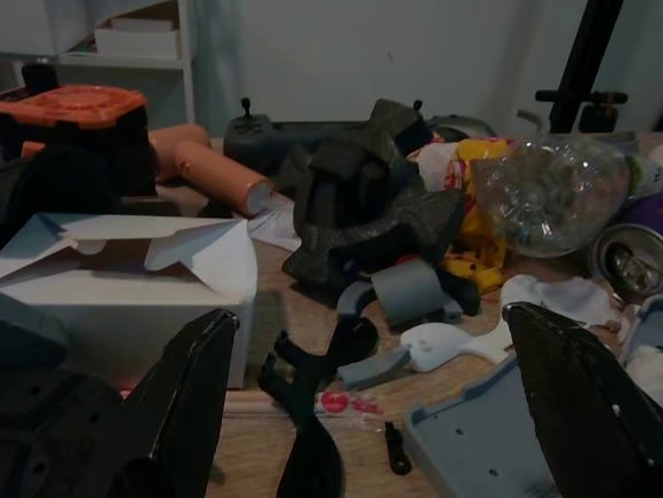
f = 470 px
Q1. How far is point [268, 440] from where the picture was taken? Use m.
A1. 0.19 m

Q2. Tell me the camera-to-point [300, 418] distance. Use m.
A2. 0.19 m

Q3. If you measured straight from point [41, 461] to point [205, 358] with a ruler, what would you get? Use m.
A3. 0.09 m

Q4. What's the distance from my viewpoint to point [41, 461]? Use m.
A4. 0.14 m

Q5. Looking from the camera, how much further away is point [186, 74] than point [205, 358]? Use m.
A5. 1.08 m

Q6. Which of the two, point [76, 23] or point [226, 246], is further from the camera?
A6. point [76, 23]

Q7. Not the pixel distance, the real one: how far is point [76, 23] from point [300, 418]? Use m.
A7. 1.27 m

